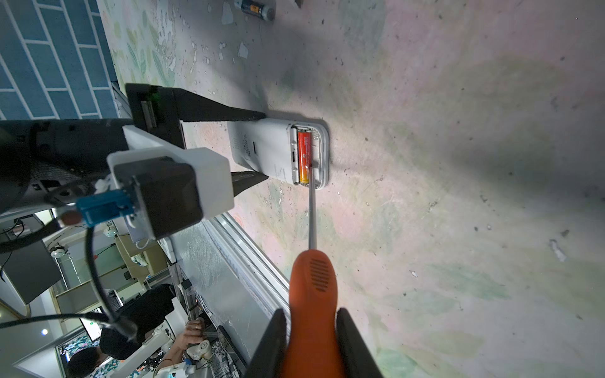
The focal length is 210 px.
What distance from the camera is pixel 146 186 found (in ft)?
0.30

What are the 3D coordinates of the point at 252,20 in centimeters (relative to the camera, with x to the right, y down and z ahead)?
(-4.9, -14.7, 18.9)

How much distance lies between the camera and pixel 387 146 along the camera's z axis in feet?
0.48

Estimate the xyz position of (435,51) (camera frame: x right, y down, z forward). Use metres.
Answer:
(0.068, -0.073, 0.114)

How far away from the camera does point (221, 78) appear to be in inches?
9.72

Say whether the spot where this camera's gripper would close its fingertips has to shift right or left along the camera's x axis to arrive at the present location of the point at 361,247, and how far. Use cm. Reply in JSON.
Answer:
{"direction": "right", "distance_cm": 4.9}

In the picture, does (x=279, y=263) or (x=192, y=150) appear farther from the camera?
(x=279, y=263)

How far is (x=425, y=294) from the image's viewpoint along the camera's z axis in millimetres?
166

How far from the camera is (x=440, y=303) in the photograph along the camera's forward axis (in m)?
0.16

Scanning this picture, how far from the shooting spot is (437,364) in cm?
18.1

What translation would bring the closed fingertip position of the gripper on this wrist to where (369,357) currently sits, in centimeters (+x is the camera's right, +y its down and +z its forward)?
(2.1, -0.3, -2.6)

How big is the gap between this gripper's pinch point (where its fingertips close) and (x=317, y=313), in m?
0.02

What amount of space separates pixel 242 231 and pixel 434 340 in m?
0.28

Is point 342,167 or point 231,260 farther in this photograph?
point 231,260

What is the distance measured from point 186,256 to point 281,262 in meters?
0.51

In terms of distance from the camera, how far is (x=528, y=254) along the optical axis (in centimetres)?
11.6

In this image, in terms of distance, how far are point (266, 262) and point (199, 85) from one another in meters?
0.25

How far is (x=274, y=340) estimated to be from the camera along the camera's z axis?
0.07m

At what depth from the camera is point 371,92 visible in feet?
0.47

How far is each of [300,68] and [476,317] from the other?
0.21 metres

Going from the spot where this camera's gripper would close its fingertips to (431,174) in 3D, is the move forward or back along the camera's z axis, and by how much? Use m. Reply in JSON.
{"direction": "forward", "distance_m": 0.041}

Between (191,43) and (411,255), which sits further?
(191,43)

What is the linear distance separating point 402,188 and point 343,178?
0.05m

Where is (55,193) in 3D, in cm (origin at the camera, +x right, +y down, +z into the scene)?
(-16.7, -0.3, 14.1)

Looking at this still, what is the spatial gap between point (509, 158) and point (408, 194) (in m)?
0.05

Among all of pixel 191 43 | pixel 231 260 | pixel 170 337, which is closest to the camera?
pixel 191 43

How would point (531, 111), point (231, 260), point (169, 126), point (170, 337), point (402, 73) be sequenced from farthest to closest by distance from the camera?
point (170, 337)
point (231, 260)
point (169, 126)
point (402, 73)
point (531, 111)
